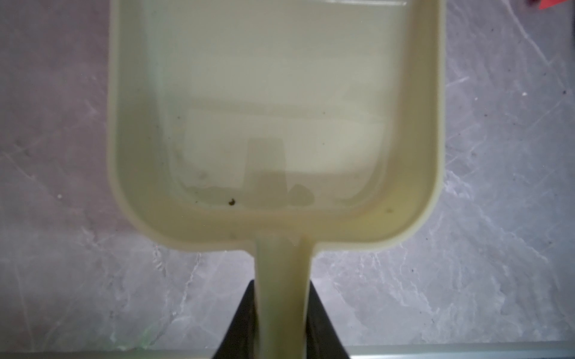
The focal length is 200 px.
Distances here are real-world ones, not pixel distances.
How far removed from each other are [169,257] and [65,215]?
0.219 ft

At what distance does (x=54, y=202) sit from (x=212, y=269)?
105mm

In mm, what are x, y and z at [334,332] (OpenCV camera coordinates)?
(18, 49, 68)

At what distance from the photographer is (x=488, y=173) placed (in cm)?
15.0

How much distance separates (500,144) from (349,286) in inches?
5.84

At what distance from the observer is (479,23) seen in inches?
4.96

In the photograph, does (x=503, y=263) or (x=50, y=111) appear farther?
(x=503, y=263)

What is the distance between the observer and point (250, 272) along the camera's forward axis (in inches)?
5.83

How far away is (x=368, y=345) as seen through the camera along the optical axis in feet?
0.575

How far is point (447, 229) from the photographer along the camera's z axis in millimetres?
157

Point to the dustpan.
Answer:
(274, 93)

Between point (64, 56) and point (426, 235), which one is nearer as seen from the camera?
point (64, 56)

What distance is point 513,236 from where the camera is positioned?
0.165 metres

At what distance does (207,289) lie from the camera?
0.148 meters

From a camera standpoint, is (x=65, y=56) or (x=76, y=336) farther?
(x=76, y=336)

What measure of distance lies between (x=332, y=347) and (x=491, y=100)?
0.178m

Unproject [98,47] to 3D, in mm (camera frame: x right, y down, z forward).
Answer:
(-100, -66, 110)

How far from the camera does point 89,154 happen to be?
12.1 centimetres
